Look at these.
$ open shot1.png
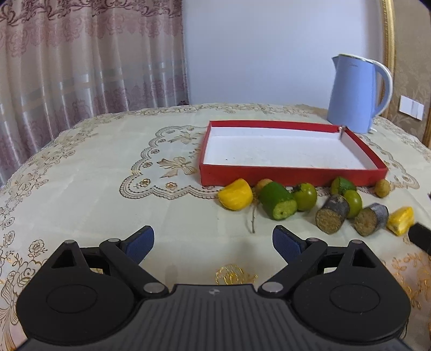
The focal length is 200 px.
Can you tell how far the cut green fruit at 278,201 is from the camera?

The cut green fruit at 278,201 sits 21.0 centimeters from the camera.

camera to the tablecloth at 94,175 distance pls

The estimated depth of the tablecloth at 94,175 from the camera is 31.0 centimeters.

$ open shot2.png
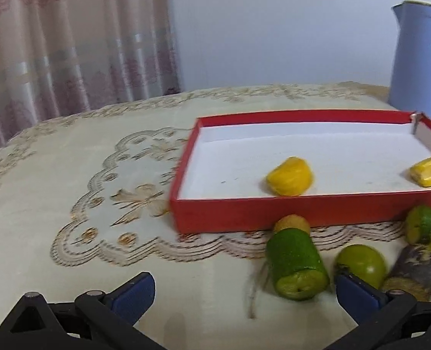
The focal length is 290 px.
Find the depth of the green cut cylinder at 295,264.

The z-distance from the camera to the green cut cylinder at 295,264 is 15.6 centimeters.

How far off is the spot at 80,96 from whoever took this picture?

From the viewpoint of this photo, the spot at 80,96 is 89.9 centimeters away.

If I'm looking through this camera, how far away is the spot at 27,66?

The camera sees the spot at 27,66 at a depth of 70.2 centimeters.

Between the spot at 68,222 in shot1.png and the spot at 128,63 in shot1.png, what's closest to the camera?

Looking at the spot at 68,222 in shot1.png and the spot at 128,63 in shot1.png, the camera sits closer to the spot at 68,222 in shot1.png.

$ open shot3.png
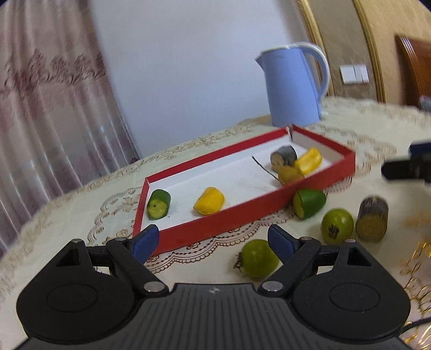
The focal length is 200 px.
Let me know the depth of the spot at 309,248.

Seen from the camera, the spot at 309,248 lies at a depth of 8.3 centimeters.

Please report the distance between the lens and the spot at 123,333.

Looking through the camera, the spot at 123,333 is about 3.8 centimeters away.

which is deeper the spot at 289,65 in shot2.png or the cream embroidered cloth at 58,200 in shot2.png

Of the spot at 289,65 in shot2.png and the cream embroidered cloth at 58,200 in shot2.png, the camera is farther from the spot at 289,65 in shot2.png.

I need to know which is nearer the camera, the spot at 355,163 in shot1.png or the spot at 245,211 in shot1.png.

Of the spot at 245,211 in shot1.png and the spot at 355,163 in shot1.png, the one nearer the lens is the spot at 245,211 in shot1.png.

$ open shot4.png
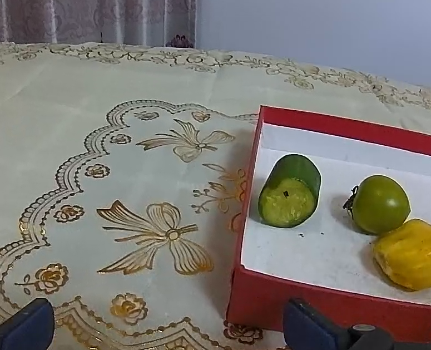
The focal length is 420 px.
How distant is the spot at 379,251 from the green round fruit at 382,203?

The green round fruit at 382,203 and the spot at 379,251 are 3.2 centimeters apart.

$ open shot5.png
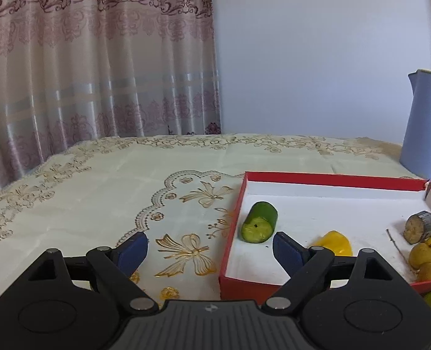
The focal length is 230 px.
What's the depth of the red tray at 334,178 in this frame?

In this image, the depth of the red tray at 334,178 is roughly 29.5 centimeters.

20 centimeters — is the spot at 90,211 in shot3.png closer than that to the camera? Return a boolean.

False

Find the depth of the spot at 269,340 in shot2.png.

Along the camera's viewing axis, the spot at 269,340 in shot2.png is 13.8 centimeters out.

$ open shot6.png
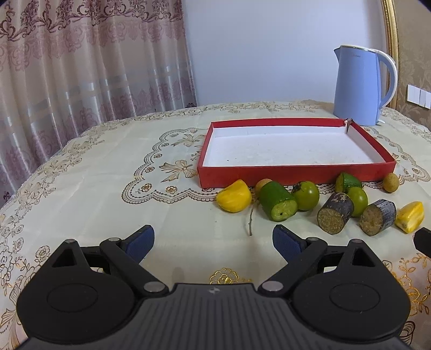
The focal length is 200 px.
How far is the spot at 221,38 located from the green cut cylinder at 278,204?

In the real scene, the spot at 221,38 and the green cut cylinder at 278,204 are separated by 124.8 centimeters, point to point.

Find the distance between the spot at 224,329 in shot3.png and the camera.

Seen from the camera, the spot at 224,329 in shot3.png lies at a depth of 4.4 centimeters.

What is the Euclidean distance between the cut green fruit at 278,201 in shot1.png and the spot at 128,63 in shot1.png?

The distance of the cut green fruit at 278,201 in shot1.png from the spot at 128,63 in shot1.png is about 103.1 centimeters.

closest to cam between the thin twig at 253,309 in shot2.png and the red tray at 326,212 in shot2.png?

Checking the thin twig at 253,309 in shot2.png against the red tray at 326,212 in shot2.png, the one with less depth is the thin twig.

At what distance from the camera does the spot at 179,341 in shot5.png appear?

From the lens, the spot at 179,341 in shot5.png is about 4.6 centimeters away.

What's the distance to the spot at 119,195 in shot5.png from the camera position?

From where the picture was taken, the spot at 119,195 in shot5.png is about 33.9 centimeters away.

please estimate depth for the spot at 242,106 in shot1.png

From where the picture was taken, the spot at 242,106 in shot1.png is about 64.2 centimeters away.

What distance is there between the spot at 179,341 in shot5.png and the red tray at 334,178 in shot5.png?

The actual distance between the spot at 179,341 in shot5.png and the red tray at 334,178 in shot5.png is close to 30.6 centimeters.

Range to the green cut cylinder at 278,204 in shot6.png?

The green cut cylinder at 278,204 in shot6.png lies at roughly 20.0 centimeters from the camera.

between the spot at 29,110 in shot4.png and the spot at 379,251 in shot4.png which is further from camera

As for the spot at 29,110 in shot4.png and the spot at 379,251 in shot4.png, the farther away is the spot at 29,110 in shot4.png.

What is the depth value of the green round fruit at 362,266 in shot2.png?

The image puts the green round fruit at 362,266 in shot2.png at a depth of 14.5 centimeters.

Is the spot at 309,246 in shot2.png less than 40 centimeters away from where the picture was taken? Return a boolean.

True

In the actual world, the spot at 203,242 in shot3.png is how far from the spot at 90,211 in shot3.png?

The actual distance between the spot at 203,242 in shot3.png and the spot at 90,211 in shot3.png is close to 31.6 centimeters.

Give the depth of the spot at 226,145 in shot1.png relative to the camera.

Measured from the camera, the spot at 226,145 in shot1.png is 38.3 centimeters away.

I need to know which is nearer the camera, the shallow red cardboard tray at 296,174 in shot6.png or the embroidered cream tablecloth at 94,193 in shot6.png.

Of the shallow red cardboard tray at 296,174 in shot6.png and the embroidered cream tablecloth at 94,193 in shot6.png, the shallower in depth is the shallow red cardboard tray.

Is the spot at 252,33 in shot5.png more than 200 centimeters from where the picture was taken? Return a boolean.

False

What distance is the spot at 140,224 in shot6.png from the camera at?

Along the camera's viewing axis, the spot at 140,224 in shot6.png is 22.9 centimeters out.

